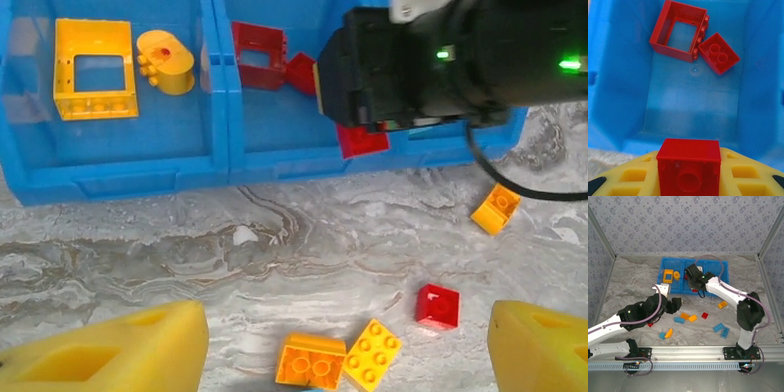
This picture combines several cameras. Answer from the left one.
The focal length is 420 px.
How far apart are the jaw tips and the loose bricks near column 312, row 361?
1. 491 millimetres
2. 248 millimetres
2. 248 millimetres
